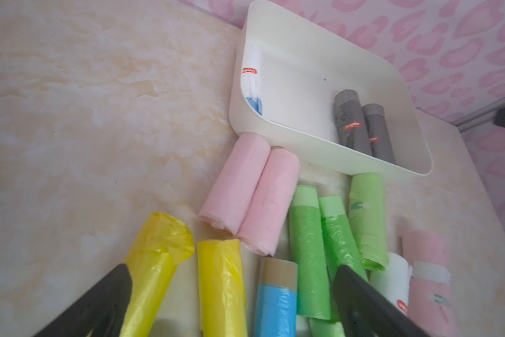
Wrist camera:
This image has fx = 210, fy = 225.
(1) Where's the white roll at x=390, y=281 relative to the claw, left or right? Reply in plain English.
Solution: Aligning the TCP with the white roll at x=390, y=281 requires a shift to the right.
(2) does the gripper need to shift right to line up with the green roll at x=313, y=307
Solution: yes
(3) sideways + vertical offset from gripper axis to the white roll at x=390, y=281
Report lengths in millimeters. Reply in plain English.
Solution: The in-plane displacement from the gripper axis to the white roll at x=390, y=281 amounts to 212 millimeters right and 175 millimeters down.
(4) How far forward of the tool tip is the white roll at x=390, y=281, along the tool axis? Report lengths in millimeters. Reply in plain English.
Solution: The fingertips would draw level with the white roll at x=390, y=281 after a forward move of 115 millimeters.
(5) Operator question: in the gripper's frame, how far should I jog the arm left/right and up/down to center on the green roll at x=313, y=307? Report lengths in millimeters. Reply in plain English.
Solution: In gripper coordinates, pointing the fingers straight at the green roll at x=313, y=307 calls for a shift of 90 millimeters right and 153 millimeters down.
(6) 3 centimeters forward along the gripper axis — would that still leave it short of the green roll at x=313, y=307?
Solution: yes
